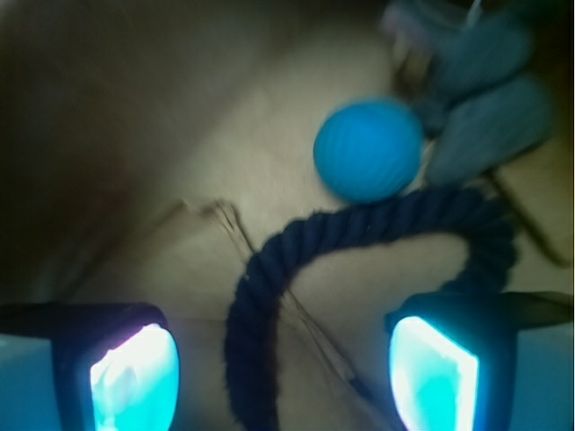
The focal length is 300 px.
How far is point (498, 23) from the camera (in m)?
0.09
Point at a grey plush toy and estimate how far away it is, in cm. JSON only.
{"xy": [490, 89], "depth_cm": 9.8}
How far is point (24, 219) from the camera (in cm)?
9.8
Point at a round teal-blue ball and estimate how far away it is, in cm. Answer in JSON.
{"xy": [368, 148], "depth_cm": 10.3}
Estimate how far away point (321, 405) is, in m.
0.12
